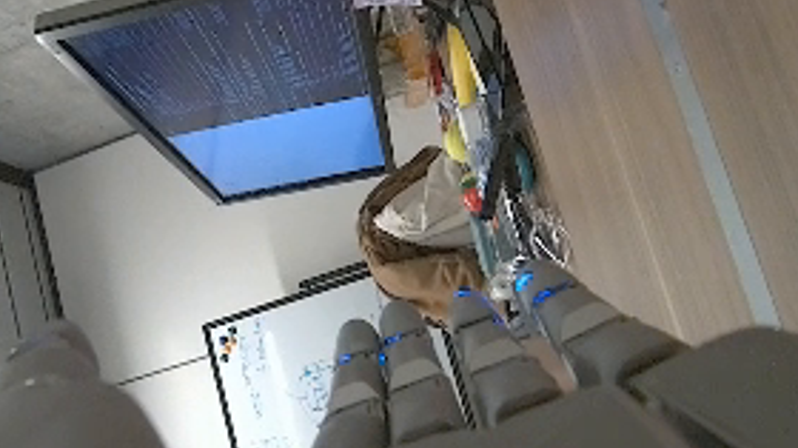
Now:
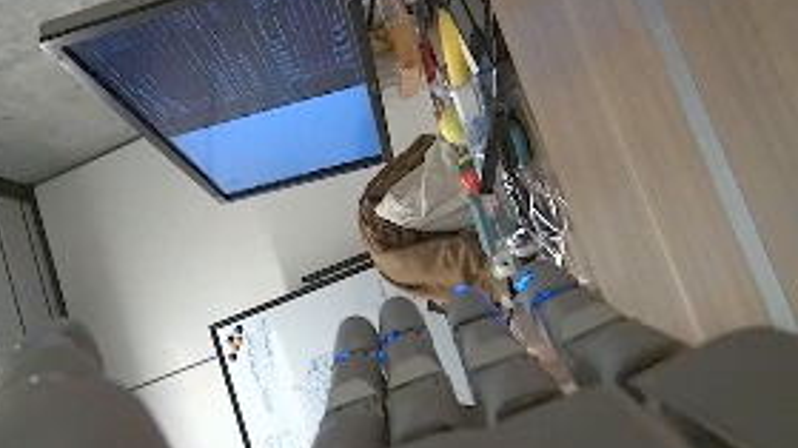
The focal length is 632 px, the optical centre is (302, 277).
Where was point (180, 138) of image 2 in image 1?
[180, 138]
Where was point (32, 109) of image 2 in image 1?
[36, 95]
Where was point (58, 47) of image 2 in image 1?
[54, 40]
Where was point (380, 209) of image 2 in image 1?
[379, 220]
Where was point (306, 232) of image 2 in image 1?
[304, 238]
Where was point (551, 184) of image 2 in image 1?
[553, 212]
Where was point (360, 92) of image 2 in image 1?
[363, 103]
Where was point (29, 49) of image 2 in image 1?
[31, 37]
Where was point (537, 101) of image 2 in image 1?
[543, 127]
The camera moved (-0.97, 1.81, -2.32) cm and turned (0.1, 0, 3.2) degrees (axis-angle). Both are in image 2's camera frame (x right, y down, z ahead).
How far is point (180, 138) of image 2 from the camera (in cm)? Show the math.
Match in image 1: (180, 138)
Lens distortion: small, but non-square pixels can throw off triangulation
Depth by eye ≈ 104.1 cm
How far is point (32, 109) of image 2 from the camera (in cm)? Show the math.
Match in image 1: (36, 95)
Lens distortion: small, but non-square pixels can throw off triangulation
Depth by eye ≈ 210.0 cm
